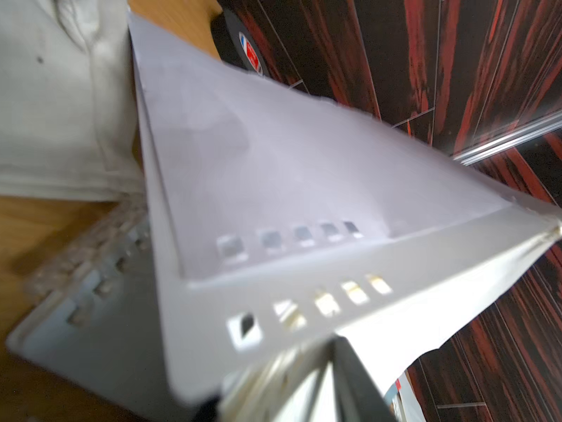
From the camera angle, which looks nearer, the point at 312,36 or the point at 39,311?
the point at 39,311

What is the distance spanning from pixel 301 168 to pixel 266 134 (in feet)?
0.07

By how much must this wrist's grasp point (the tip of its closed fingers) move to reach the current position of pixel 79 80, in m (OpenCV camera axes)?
(-0.082, -0.099, 0.000)

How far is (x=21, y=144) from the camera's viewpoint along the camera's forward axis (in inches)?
2.87

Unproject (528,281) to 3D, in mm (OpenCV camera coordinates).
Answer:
(621, 164, 571)

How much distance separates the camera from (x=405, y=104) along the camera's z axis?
506mm

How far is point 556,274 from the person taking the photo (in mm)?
548

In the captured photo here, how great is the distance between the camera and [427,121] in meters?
0.56

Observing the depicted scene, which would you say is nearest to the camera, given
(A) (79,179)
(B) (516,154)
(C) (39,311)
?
(C) (39,311)

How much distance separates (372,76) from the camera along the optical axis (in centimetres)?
43.2

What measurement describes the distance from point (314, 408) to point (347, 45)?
1.447 ft

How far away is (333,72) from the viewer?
0.42m

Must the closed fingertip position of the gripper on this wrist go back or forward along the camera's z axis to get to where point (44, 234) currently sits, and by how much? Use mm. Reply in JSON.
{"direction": "back", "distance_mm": 24}

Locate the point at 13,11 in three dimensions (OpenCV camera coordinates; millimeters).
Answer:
(-90, -63, 83)

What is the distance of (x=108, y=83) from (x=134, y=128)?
0.82 inches

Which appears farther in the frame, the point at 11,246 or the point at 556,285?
the point at 556,285

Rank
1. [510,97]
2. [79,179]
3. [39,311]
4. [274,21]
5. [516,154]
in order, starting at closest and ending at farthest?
[39,311] < [79,179] < [274,21] < [510,97] < [516,154]

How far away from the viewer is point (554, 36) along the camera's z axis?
404 millimetres

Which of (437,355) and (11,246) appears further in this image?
(437,355)

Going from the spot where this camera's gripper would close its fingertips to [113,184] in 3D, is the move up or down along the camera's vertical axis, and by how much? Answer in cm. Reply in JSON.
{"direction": "up", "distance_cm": 6.0}

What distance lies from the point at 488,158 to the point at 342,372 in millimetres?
950

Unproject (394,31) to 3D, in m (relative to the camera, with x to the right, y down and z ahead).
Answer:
(0.177, -0.261, 0.363)

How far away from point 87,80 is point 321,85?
413 mm

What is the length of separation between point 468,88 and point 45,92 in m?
0.66

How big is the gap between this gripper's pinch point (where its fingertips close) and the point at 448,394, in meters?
0.77

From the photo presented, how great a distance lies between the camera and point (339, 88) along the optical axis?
17.75 inches

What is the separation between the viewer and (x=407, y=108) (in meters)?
0.52
